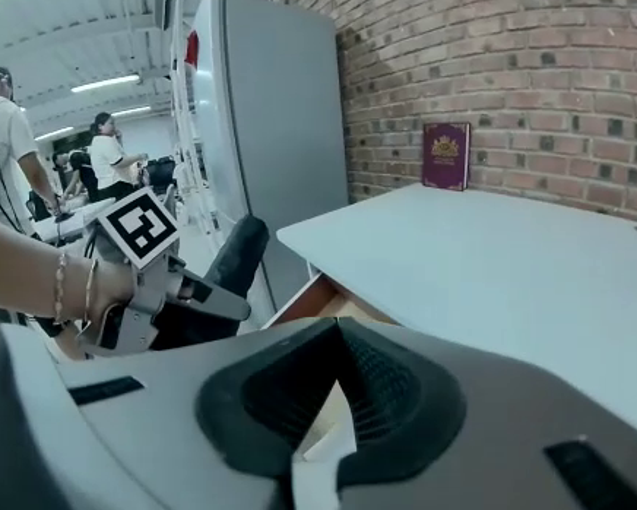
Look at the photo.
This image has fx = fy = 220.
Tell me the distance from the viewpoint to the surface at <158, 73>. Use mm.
3059 millimetres
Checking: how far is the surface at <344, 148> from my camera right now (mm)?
949 millimetres
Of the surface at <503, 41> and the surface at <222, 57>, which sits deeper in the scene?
The surface at <222, 57>
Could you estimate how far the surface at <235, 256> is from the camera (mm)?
318 millimetres
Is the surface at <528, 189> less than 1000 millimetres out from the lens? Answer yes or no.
Yes
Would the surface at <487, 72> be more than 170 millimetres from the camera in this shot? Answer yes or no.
Yes
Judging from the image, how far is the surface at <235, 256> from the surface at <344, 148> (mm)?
841 millimetres
